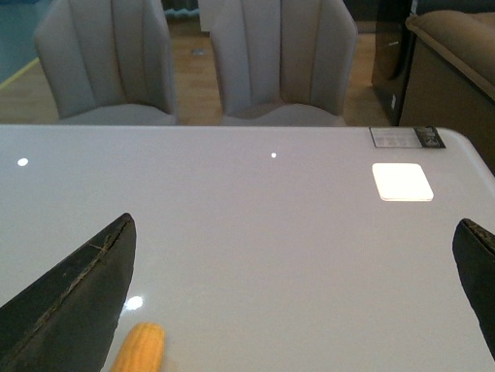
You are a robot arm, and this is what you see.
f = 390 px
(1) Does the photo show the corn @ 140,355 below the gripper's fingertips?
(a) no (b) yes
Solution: (b) yes
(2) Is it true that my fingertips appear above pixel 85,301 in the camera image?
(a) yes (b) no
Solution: (a) yes
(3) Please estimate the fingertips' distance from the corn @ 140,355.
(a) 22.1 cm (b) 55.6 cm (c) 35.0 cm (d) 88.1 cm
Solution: (c) 35.0 cm
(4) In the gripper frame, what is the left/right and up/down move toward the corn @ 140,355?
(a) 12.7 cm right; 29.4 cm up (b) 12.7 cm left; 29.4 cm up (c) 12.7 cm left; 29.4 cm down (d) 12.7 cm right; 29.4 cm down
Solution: (c) 12.7 cm left; 29.4 cm down
